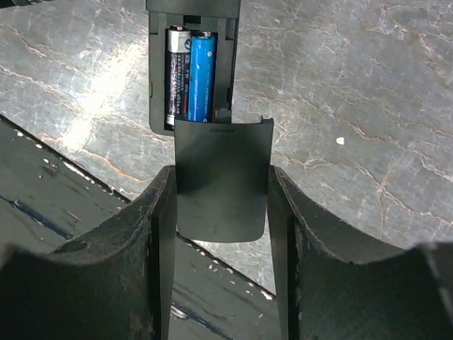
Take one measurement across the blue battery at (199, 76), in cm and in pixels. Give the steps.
True size: about 1.0 cm
Edge pixels: (189, 76), (213, 77)
Size in pixels = sqrt((213 - 189)^2 + (77 - 76)^2) = 24 px
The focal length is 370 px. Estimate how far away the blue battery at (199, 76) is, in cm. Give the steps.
Distance = focal length * true size / size in pixels = 370 * 1.0 / 24 = 15.4 cm
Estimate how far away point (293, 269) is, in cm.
8.7
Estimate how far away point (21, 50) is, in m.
0.300
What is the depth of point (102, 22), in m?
0.294
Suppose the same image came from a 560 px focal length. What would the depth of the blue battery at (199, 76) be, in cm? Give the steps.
Distance = focal length * true size / size in pixels = 560 * 1.0 / 24 = 23.3 cm
